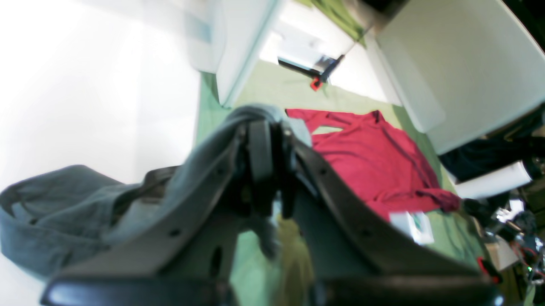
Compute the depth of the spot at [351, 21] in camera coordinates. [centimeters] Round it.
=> Maybe 116 cm.
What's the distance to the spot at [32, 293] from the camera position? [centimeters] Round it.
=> That's 26 cm.
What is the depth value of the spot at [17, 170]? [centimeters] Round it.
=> That's 30 cm.
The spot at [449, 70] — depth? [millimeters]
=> Maybe 903 mm.
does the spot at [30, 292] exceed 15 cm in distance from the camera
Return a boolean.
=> True
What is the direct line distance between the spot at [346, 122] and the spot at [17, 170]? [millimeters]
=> I'd say 708 mm.
